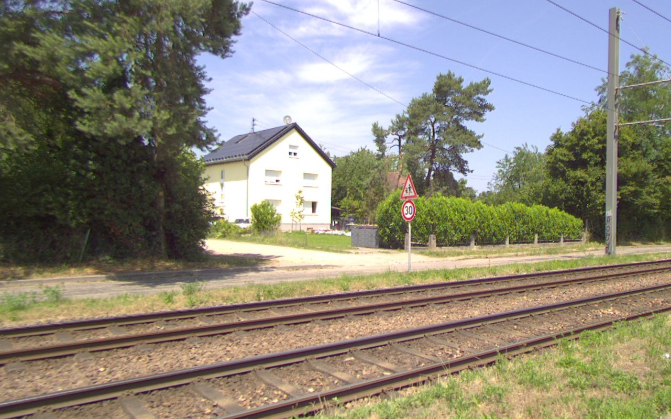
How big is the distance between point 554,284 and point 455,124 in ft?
128

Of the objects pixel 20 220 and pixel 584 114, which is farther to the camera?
pixel 584 114

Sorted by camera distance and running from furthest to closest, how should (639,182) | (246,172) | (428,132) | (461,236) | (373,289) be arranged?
(428,132) > (246,172) > (639,182) > (461,236) > (373,289)

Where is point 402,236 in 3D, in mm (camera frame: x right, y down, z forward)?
(3605, 1414, 27552)

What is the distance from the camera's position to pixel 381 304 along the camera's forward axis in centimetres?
1007

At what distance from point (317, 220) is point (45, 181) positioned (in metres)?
40.1

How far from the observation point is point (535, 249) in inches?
1127

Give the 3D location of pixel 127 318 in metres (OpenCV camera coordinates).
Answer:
(-3.39, 1.73, 8.87)

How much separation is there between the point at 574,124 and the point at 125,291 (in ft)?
114

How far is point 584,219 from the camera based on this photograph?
35.2 metres

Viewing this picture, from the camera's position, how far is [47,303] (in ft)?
32.5

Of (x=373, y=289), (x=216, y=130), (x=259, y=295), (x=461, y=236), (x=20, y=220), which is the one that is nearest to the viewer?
(x=259, y=295)

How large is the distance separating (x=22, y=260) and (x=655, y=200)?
3917 centimetres

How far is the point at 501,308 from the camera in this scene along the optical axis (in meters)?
10.3

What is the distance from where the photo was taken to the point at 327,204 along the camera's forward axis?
57.3 metres

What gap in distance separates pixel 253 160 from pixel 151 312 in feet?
140

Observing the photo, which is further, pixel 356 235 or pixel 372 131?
pixel 372 131

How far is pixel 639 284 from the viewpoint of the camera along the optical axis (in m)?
14.1

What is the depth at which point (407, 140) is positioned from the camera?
56.4 meters

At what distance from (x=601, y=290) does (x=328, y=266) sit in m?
10.3

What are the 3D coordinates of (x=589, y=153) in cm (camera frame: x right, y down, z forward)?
(1795, -381, 3539)

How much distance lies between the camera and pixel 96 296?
1188cm
